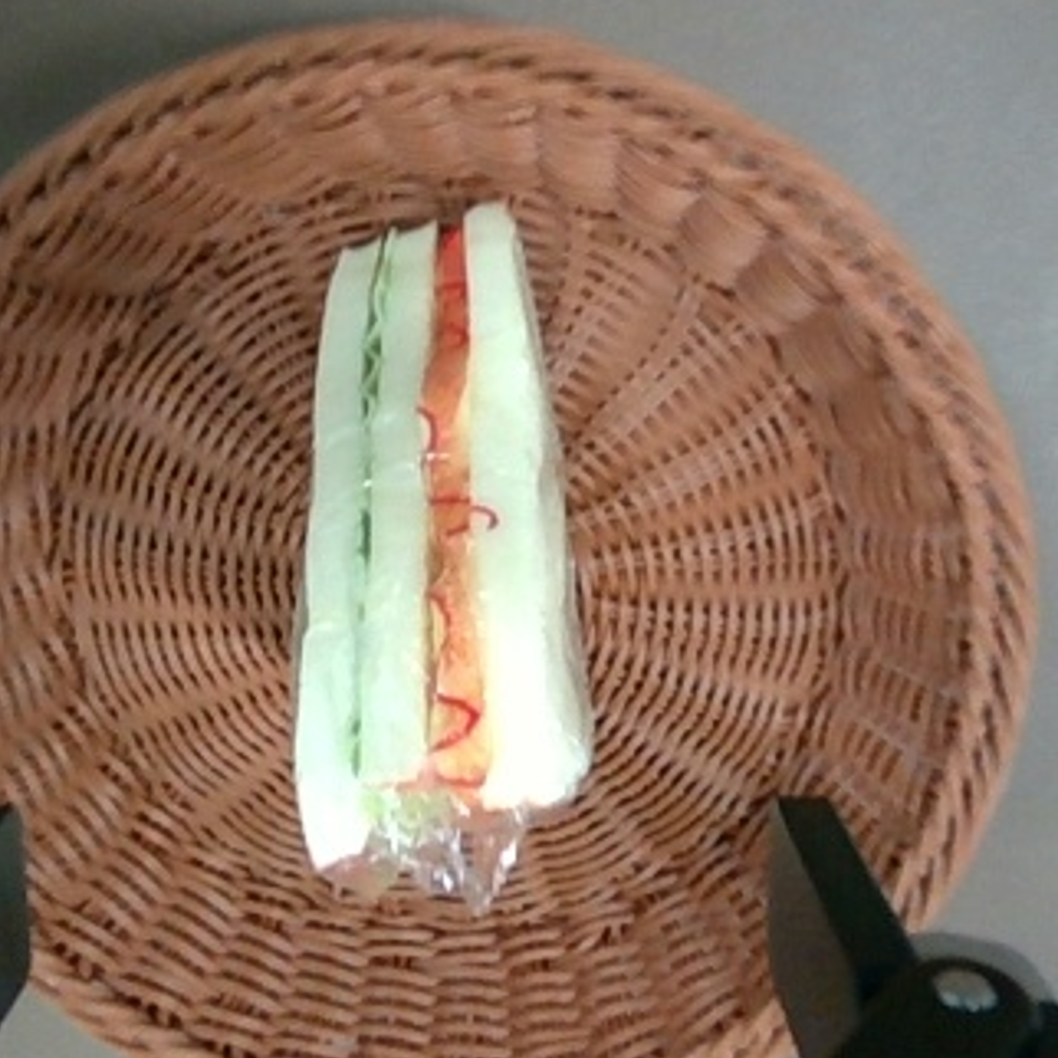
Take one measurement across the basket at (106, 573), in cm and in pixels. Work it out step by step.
Real span: about 28.1 cm
Edges: (78, 122), (771, 1002)
Span in the image = sqrt((771 - 78)^2 + (1002 - 122)^2) = 1120 px
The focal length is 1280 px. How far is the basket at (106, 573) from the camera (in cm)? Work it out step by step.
Depth = focal length * real span / span in the image = 1280 * 28.1 / 1120 = 32.1 cm
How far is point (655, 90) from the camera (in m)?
0.28
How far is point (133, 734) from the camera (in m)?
0.36
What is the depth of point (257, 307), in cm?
33.5
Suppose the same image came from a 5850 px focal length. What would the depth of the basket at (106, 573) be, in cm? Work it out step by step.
Depth = focal length * real span / span in the image = 5850 * 28.1 / 1120 = 146.8 cm
